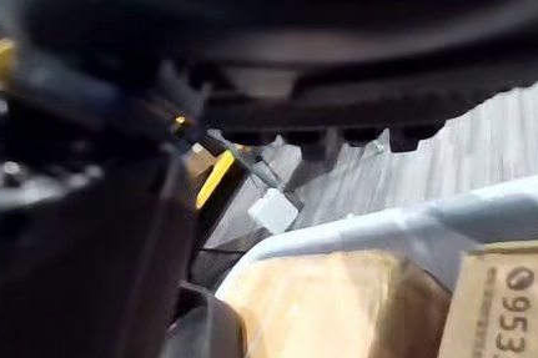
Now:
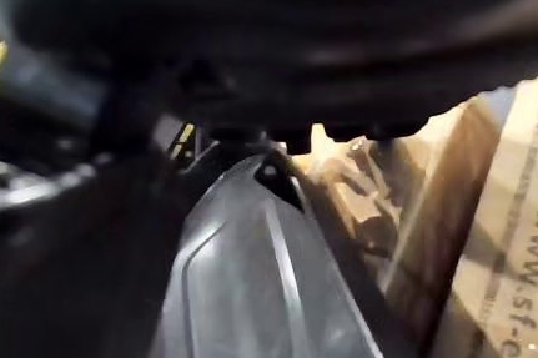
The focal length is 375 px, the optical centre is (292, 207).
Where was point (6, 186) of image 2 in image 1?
on the gripper
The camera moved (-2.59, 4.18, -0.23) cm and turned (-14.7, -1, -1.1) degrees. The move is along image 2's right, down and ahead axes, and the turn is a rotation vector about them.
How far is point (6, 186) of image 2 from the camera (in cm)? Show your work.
In image 1: it moves with the camera, so can't triangulate
Depth ≈ 4.4 cm
